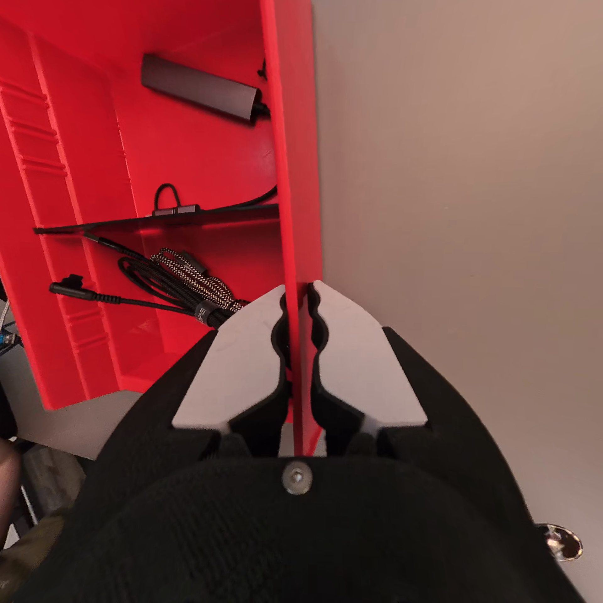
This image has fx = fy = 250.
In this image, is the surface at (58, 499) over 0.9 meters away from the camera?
yes
